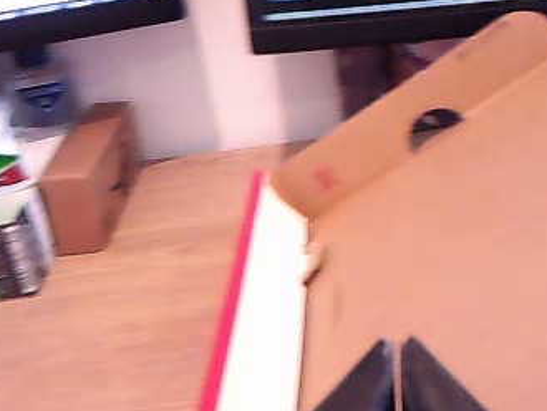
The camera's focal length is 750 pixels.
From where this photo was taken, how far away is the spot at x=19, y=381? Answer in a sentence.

I'd say 39 centimetres.

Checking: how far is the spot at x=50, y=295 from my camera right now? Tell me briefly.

Somewhere near 47 centimetres.

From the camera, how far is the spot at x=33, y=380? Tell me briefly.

Roughly 39 centimetres from the viewpoint.

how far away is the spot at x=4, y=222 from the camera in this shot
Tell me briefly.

Estimated at 45 centimetres.

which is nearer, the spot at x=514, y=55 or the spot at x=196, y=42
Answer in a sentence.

I'd say the spot at x=514, y=55.

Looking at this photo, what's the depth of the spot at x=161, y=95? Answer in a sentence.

The depth is 63 centimetres.

